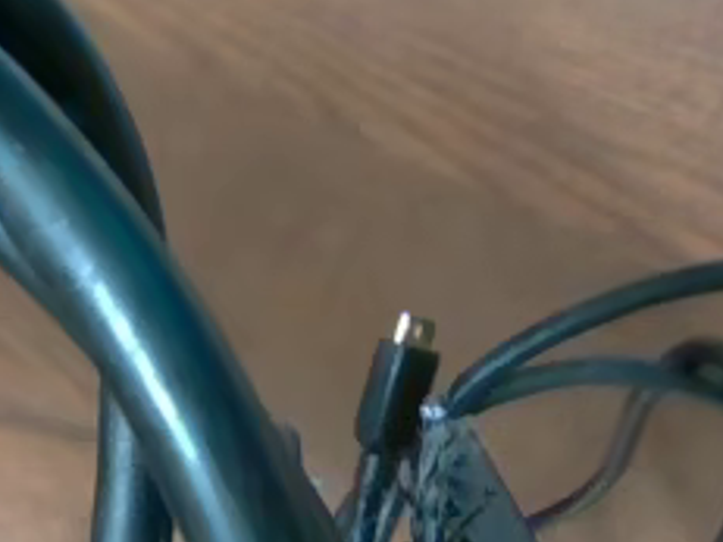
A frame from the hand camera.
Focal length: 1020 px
Compute the depth of point (79, 7) in camera coordinates. Measure in millimeters. about 585 mm
Not the pixel distance, the real one: how far is point (442, 17) from point (699, 36), in millimeters? about 135 mm
Depth order question: does point (699, 36) come after point (683, 462) going away from the camera? yes
